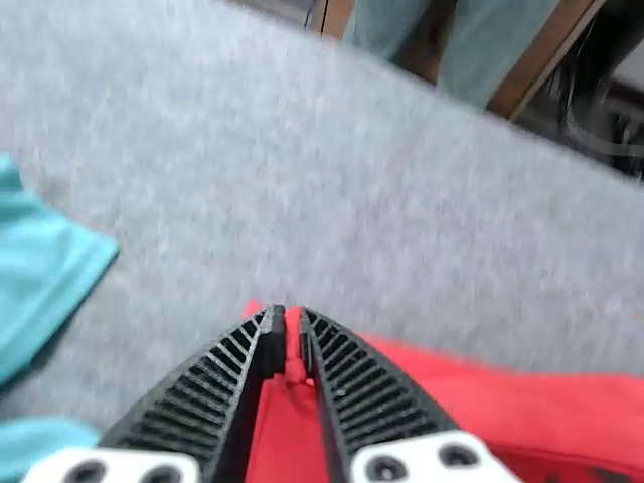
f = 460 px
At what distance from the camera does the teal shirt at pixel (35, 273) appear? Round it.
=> 23 centimetres
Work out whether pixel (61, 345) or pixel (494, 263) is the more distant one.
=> pixel (494, 263)
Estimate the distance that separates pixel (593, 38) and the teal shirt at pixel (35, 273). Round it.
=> 165 centimetres
